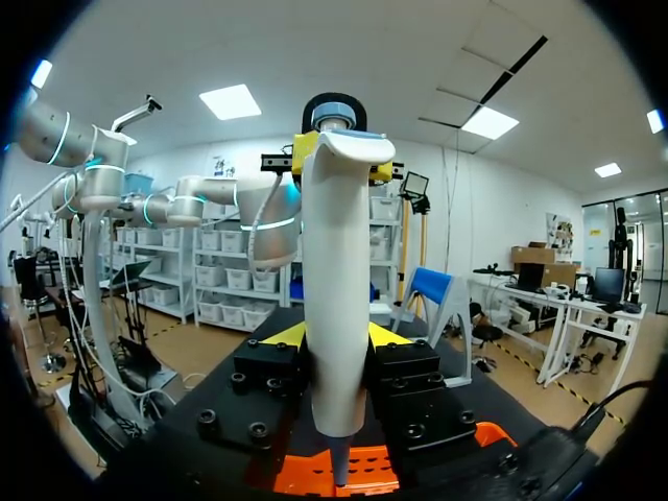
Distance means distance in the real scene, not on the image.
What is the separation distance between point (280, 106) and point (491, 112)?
2.40m

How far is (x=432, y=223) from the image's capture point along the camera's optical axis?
2.75 m

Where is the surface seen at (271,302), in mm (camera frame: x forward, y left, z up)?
(2528, 811, -698)

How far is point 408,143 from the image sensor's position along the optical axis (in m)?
2.79

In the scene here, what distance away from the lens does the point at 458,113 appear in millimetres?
1902

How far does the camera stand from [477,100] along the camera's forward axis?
1579mm

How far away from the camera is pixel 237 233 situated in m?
2.23

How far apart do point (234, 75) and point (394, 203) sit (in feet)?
6.92

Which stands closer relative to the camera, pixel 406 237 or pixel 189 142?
pixel 406 237

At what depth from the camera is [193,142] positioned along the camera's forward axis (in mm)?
2704

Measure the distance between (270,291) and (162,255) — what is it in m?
2.17

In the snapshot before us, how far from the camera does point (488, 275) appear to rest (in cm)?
210.8

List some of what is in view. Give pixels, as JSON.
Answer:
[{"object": "pipette", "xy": [337, 260]}]

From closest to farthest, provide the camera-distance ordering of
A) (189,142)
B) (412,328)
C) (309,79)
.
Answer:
(412,328)
(309,79)
(189,142)

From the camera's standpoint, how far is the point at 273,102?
2.02 m

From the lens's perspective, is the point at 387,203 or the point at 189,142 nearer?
the point at 387,203

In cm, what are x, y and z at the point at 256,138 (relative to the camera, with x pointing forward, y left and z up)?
(280.2, 120.8, 155.8)

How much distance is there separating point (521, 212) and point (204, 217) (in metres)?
4.74
